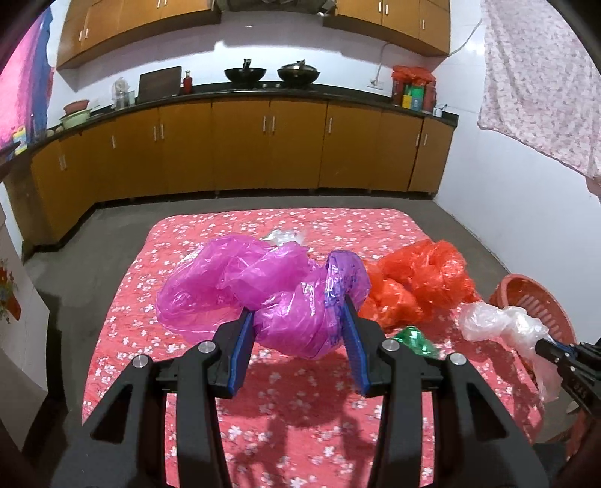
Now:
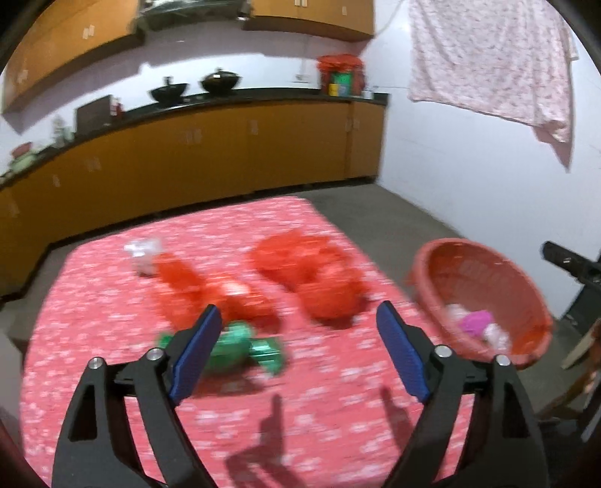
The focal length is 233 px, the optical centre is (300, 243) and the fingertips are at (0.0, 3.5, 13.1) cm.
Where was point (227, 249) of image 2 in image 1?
[359, 253]
